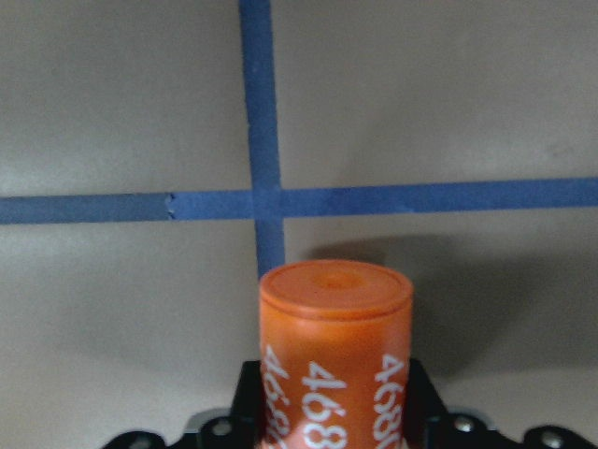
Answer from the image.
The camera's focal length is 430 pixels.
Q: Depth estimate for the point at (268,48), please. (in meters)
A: 0.145 metres
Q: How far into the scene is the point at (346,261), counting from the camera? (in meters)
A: 0.151 metres
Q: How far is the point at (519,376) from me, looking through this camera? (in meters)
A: 0.165 metres
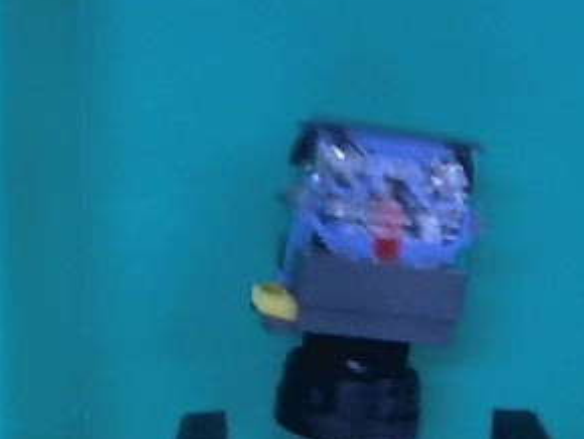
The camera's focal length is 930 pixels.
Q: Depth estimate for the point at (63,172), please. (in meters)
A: 0.198 metres
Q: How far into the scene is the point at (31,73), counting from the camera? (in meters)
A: 0.184 metres
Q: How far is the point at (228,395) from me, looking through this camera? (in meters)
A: 0.211 metres
